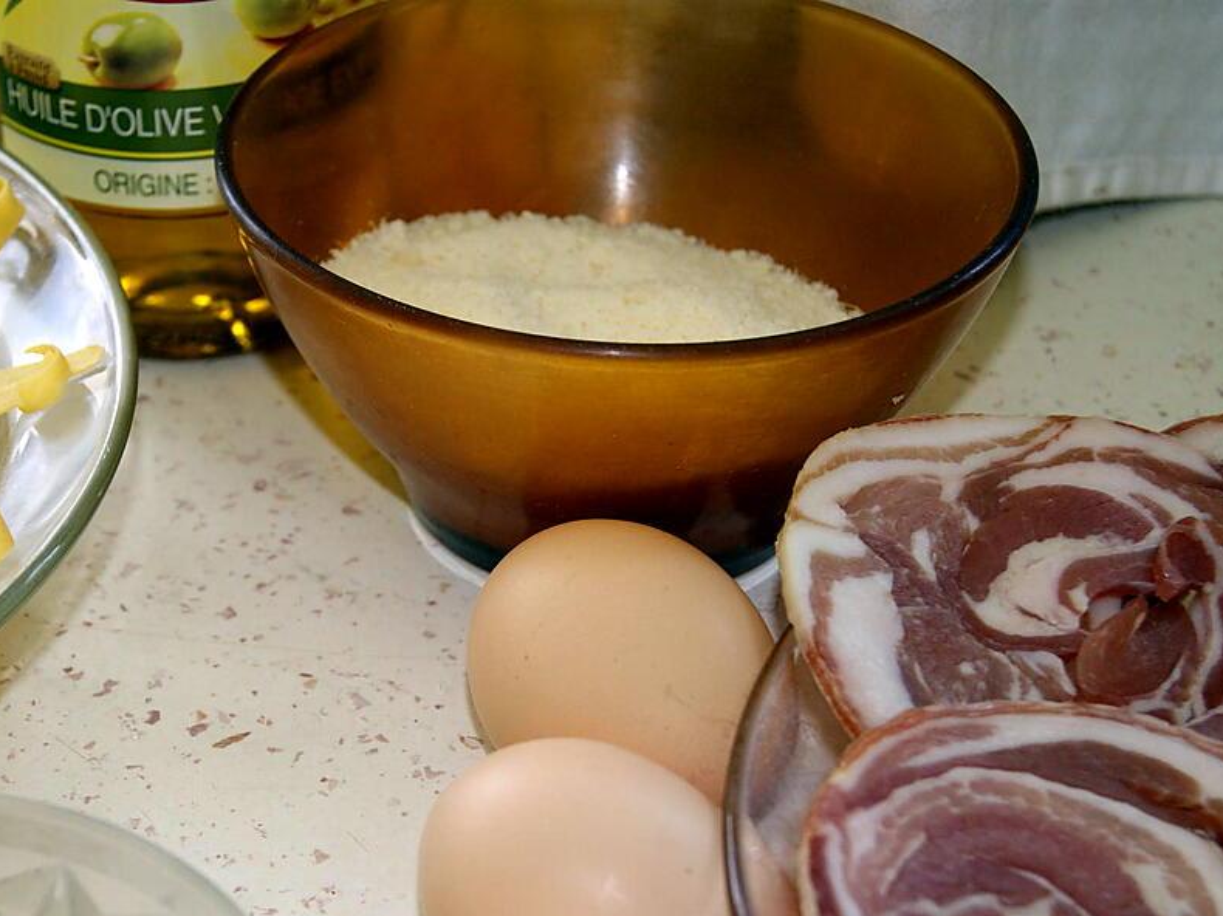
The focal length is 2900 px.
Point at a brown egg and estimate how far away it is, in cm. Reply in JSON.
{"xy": [581, 865], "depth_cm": 40.2}
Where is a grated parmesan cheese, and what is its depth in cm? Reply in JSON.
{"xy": [582, 277], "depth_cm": 51.6}
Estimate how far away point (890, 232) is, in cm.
52.0
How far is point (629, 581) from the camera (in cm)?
44.2
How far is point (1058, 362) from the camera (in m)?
0.58
